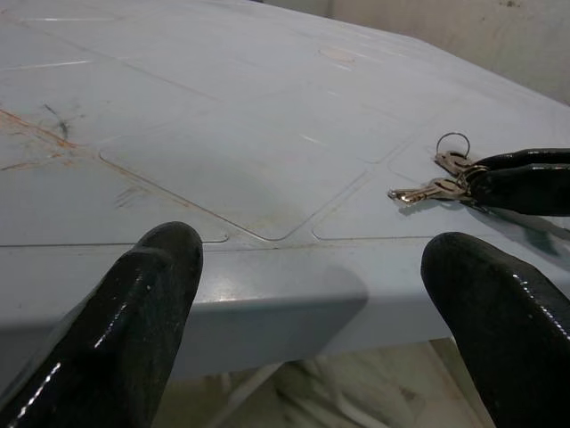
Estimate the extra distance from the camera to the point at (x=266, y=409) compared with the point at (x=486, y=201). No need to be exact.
573 millimeters

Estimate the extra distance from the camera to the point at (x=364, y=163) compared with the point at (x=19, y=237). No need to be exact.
103 millimeters

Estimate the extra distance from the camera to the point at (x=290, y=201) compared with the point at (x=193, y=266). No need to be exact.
78 millimeters

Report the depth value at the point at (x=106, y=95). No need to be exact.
219 millimeters

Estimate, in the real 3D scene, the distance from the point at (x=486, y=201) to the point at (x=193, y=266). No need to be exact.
187 millimeters

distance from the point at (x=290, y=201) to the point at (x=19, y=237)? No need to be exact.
104 millimeters

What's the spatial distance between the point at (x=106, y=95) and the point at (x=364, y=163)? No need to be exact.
162 millimeters

